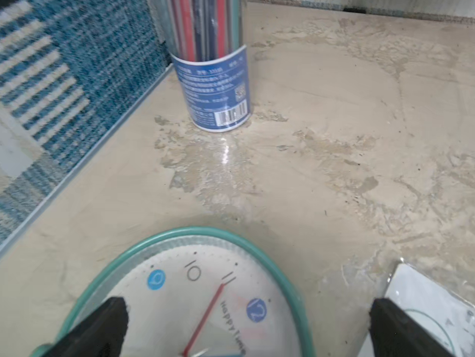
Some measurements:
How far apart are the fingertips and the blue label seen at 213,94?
0.17 m
